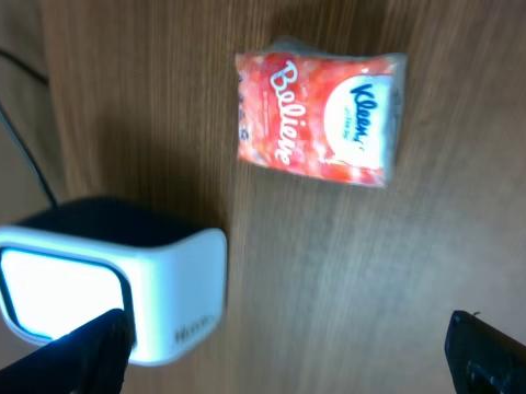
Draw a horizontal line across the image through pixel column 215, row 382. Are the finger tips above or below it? In the image, the finger tips are above pixel column 215, row 382.
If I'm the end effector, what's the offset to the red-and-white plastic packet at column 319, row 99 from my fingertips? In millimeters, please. The fingertips need to go 12 mm to the right, 47 mm up and 76 mm forward.
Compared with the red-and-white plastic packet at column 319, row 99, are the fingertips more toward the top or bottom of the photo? The fingertips are nearer the bottom of the photo than the red-and-white plastic packet at column 319, row 99.
